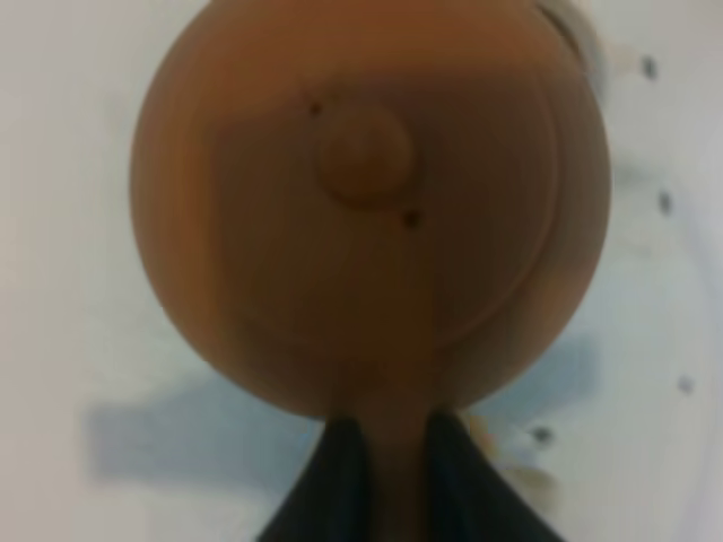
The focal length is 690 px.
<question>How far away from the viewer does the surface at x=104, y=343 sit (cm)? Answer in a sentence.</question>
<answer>In this image, the depth of the surface at x=104, y=343 is roughly 20.7 centimetres.</answer>
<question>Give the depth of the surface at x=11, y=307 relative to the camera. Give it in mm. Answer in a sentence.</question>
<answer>In this image, the depth of the surface at x=11, y=307 is roughly 197 millimetres.</answer>
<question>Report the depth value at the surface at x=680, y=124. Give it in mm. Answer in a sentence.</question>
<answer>The camera is separated from the surface at x=680, y=124 by 296 millimetres.</answer>
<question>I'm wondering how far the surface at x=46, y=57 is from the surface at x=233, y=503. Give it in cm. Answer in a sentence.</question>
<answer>Going straight from the surface at x=233, y=503 to the surface at x=46, y=57 covers 14.7 centimetres.</answer>
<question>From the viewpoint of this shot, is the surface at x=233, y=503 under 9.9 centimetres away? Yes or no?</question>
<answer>No.</answer>
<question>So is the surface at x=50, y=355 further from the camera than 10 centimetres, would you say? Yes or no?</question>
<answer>Yes.</answer>
